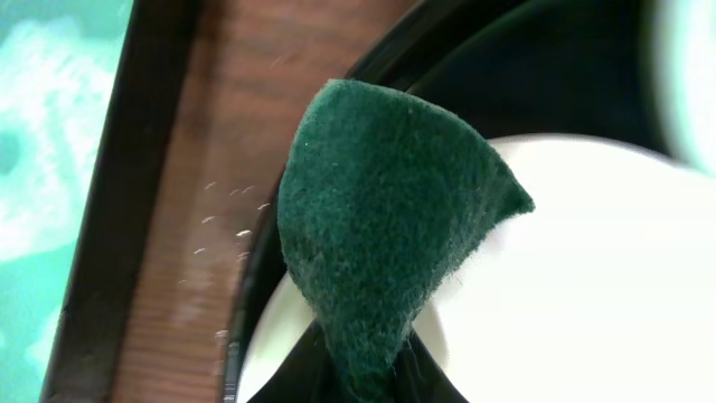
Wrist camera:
Does the surface at x=10, y=132 sit beyond the 0.07 metres mark from the camera?
Answer:
Yes.
What's the range from the camera to the surface at x=160, y=331 in m?
Answer:
Around 0.129 metres.
From the viewpoint of this shot, is the surface at x=639, y=384 under 0.063 metres away?
Answer:
No.
